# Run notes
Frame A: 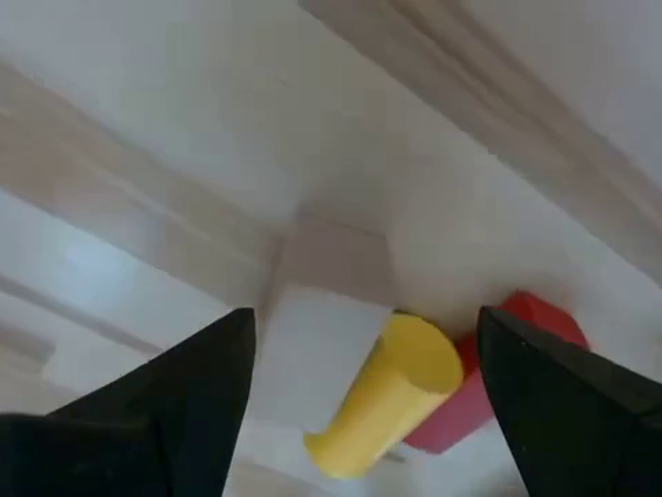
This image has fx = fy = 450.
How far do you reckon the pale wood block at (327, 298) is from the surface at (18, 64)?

distance from the pale wood block at (327, 298) to the surface at (18, 64) is roughly 9.5 centimeters

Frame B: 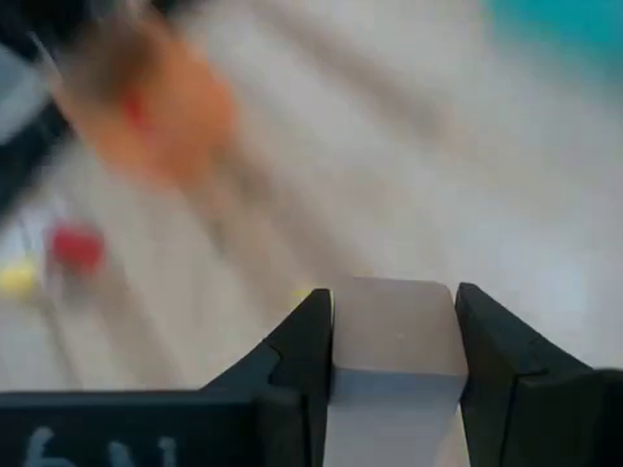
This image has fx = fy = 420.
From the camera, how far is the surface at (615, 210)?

The surface at (615, 210) appears at a camera distance of 23.9 centimeters.

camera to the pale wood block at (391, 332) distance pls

The z-distance from the camera to the pale wood block at (391, 332) is 8.5 centimeters.

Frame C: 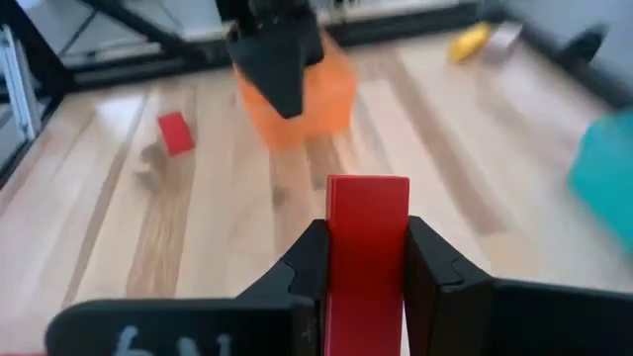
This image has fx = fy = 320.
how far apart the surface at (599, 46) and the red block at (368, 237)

Straight-line distance, the surface at (599, 46) to the red block at (368, 237): 54.0 centimeters.

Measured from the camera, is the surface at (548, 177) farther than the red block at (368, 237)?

Yes.

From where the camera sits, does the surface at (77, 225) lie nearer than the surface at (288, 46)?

No.

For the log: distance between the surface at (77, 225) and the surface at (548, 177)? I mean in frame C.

In the real scene, the surface at (77, 225) and the surface at (548, 177) are separated by 48.7 centimeters, point to point.

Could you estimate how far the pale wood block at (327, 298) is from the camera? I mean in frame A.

Seen from the camera, the pale wood block at (327, 298) lies at a depth of 11.2 centimeters.

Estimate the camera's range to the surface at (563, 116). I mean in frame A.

From where the picture was taken, the surface at (563, 116) is about 11.0 centimeters away.

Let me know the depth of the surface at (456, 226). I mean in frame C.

The surface at (456, 226) sits 28.9 centimeters from the camera.

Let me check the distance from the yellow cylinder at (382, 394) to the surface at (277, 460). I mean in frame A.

The Euclidean distance from the yellow cylinder at (382, 394) to the surface at (277, 460) measures 10.4 centimeters.

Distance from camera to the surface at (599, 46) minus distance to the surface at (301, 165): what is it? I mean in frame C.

The front-to-back separation from the surface at (301, 165) back to the surface at (599, 46) is 7.2 centimeters.

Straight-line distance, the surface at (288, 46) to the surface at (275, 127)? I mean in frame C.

The distance of the surface at (288, 46) from the surface at (275, 127) is about 17.8 centimeters.

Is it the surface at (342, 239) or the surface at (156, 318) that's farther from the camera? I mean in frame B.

Comparing how far the surface at (342, 239) and the surface at (156, 318) are from the camera, the farther is the surface at (156, 318).

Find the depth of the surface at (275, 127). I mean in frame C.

Looking through the camera, the surface at (275, 127) is about 35.6 centimeters away.

